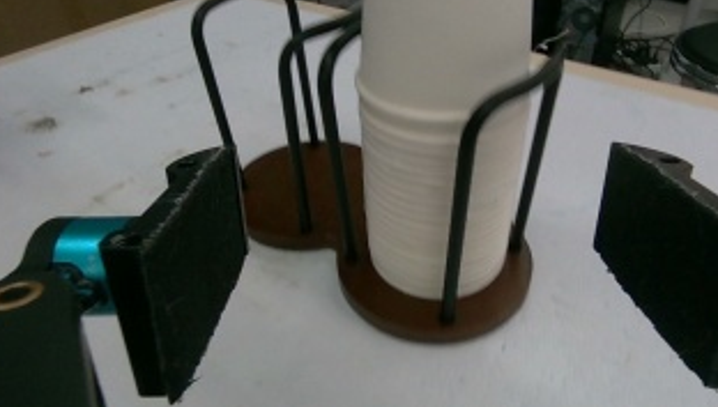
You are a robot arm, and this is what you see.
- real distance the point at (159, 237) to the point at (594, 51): 75.0 inches
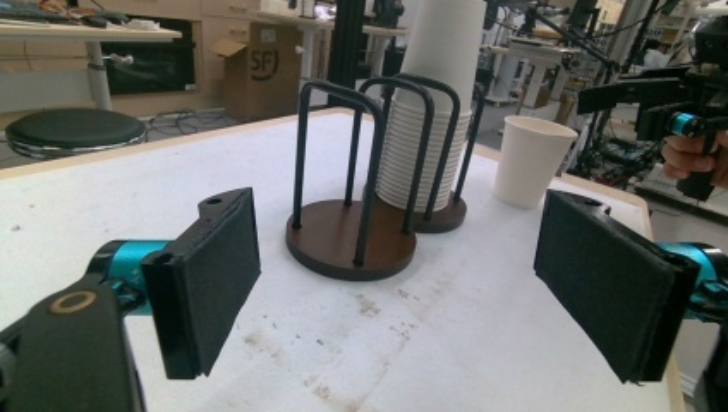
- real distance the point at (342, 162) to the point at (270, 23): 92.9 inches
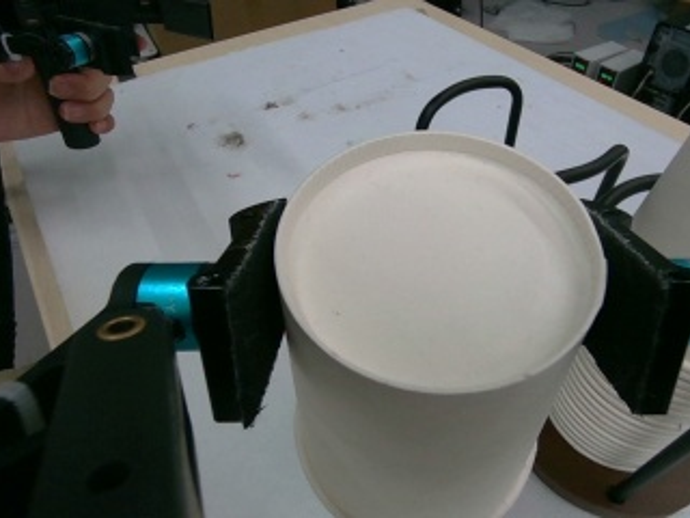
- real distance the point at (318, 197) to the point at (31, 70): 12.1 inches
